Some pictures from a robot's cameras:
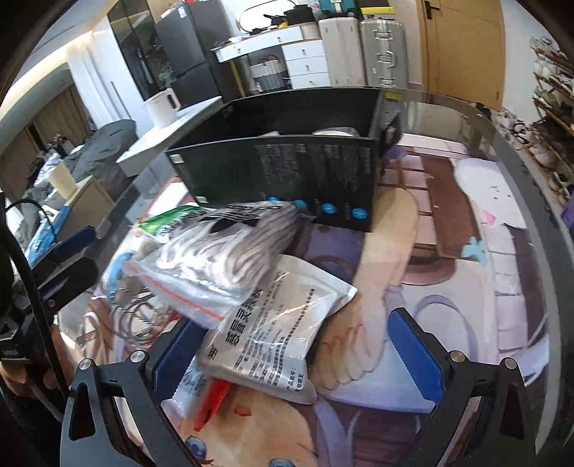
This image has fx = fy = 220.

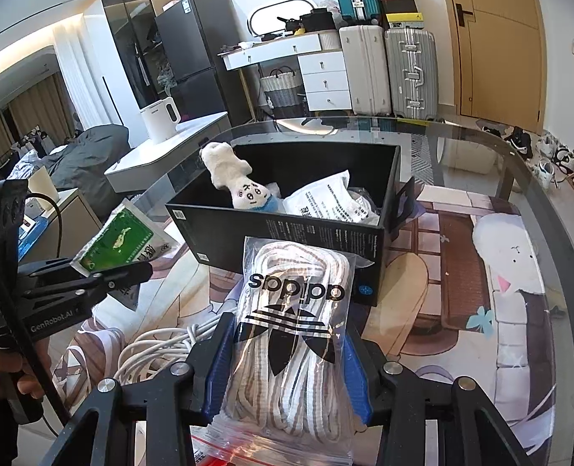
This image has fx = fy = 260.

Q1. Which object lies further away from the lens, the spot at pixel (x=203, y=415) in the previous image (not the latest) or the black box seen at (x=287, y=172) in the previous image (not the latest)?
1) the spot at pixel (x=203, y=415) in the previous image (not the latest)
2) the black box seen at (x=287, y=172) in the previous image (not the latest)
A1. 2

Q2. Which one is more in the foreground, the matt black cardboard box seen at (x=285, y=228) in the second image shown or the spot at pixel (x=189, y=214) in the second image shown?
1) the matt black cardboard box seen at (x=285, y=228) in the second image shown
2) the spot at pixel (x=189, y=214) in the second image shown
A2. 1

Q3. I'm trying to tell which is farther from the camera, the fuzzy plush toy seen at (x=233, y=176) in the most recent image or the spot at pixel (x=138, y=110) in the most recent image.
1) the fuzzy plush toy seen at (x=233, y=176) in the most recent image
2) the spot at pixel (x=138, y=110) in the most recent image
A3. 2

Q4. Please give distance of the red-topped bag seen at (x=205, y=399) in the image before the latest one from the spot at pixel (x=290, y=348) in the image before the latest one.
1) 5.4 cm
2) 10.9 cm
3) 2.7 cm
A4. 1

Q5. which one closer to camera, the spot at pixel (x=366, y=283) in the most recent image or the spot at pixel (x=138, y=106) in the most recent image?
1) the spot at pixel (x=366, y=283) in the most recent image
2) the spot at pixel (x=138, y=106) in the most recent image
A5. 1

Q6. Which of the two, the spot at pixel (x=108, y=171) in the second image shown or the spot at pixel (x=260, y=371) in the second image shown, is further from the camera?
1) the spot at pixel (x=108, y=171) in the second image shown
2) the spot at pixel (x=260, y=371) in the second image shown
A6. 1

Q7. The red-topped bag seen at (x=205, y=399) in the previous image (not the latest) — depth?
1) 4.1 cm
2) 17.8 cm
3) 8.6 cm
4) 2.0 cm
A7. 3

